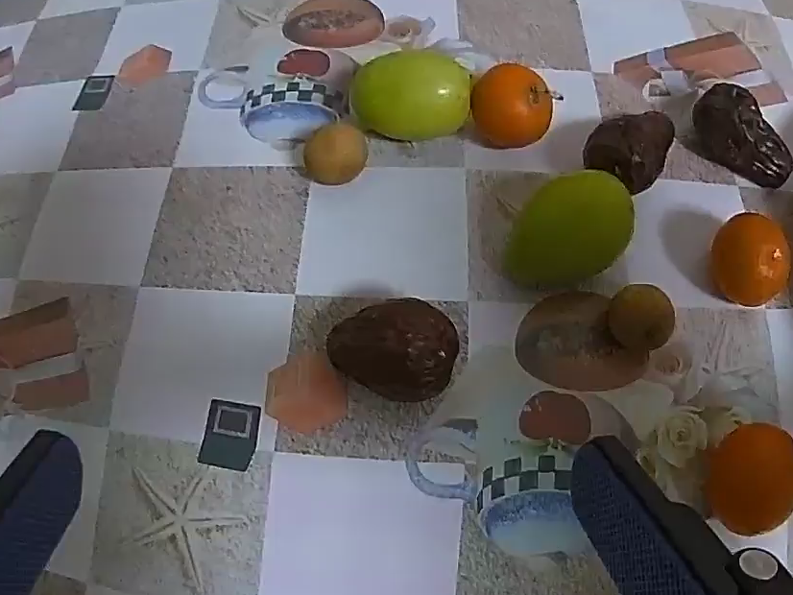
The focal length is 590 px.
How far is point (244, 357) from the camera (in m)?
0.215
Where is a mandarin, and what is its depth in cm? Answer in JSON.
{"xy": [756, 464], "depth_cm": 14.2}
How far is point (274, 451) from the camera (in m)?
0.197
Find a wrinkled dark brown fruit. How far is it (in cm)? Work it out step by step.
Location: (398, 347)
Opposite edges: (335, 326), (454, 366)
Span in pixels = sqrt((454 - 335)^2 + (366 - 326)^2) = 126 px
Real span ≈ 4.2 cm
Distance from the camera = focal length * real span / span in pixels = 590 * 4.2 / 126 = 19.7 cm
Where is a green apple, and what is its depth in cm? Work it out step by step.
Location: (409, 96)
Opposite edges: (350, 95), (469, 95)
Span in pixels = 469 - 350 = 119 px
Real span ≈ 4.8 cm
Distance from the camera = focal length * real span / span in pixels = 590 * 4.8 / 119 = 23.8 cm
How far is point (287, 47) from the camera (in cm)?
28.5
